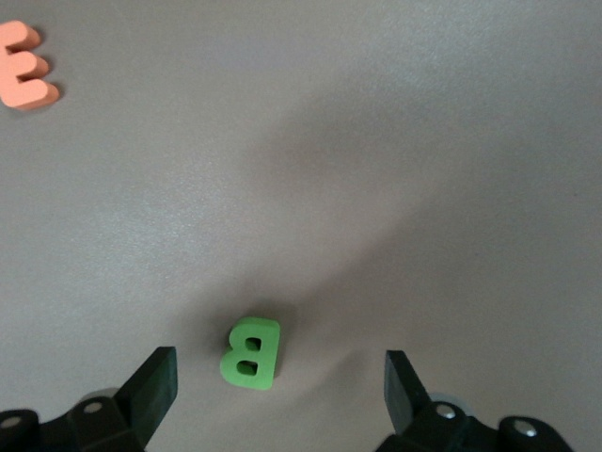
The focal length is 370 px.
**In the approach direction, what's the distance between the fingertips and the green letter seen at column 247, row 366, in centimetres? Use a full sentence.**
The forward distance from the fingertips along the approach axis to the green letter seen at column 247, row 366 is 0.6 cm.

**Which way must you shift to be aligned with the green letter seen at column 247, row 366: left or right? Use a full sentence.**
In this image, the green letter seen at column 247, row 366 sits on the gripper's left.

